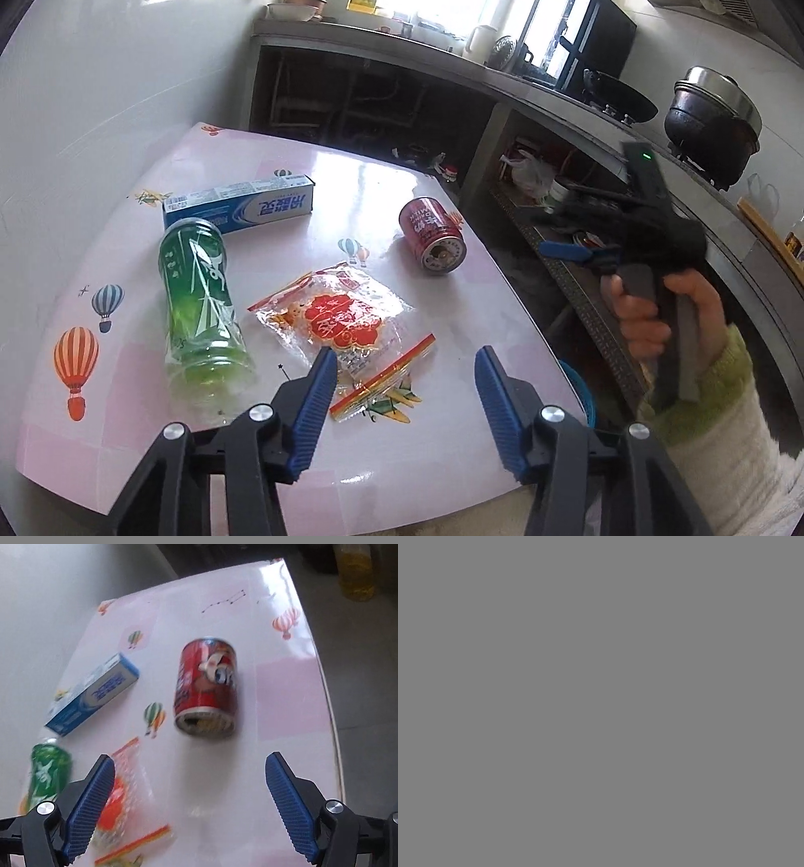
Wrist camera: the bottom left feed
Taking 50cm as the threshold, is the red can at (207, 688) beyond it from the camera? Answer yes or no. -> No.
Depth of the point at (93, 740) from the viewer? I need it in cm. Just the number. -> 35.7
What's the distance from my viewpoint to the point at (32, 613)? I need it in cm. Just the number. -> 53.1
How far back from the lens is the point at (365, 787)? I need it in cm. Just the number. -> 49.9
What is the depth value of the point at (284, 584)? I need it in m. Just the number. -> 0.322
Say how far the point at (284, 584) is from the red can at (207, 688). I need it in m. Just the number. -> 0.223
